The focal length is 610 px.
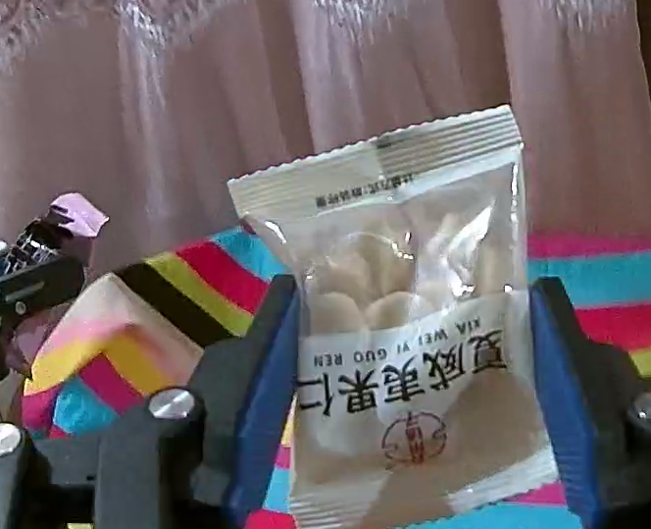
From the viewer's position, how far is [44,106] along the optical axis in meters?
0.794

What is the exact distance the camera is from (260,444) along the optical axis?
0.094m

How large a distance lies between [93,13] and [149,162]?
24.0cm

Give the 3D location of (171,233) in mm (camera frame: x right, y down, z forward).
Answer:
(-234, -41, 893)

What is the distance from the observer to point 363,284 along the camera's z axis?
11.4 cm

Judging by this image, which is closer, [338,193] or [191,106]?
[338,193]

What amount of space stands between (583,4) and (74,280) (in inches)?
22.58

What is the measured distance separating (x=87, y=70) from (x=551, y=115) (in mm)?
654

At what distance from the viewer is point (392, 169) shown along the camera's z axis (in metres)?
0.118

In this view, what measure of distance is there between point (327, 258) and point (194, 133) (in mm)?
758

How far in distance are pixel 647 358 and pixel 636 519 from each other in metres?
0.666

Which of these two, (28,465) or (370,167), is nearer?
(28,465)

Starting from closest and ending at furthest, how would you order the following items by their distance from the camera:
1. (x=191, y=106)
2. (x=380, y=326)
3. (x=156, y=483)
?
(x=156, y=483) < (x=380, y=326) < (x=191, y=106)

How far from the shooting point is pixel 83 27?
0.797 meters

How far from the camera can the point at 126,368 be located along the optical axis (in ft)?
2.174

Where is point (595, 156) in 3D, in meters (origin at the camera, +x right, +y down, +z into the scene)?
(0.317, -0.120, 0.650)

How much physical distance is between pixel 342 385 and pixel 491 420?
1.11 inches

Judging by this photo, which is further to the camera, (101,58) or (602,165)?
(101,58)

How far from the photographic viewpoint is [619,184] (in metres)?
0.656

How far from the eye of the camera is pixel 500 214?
0.117 metres

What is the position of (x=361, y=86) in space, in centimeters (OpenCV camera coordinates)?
(4.3, -22.0, 72.7)

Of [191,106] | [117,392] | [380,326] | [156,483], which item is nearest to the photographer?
[156,483]

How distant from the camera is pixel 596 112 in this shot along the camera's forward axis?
62.1 cm
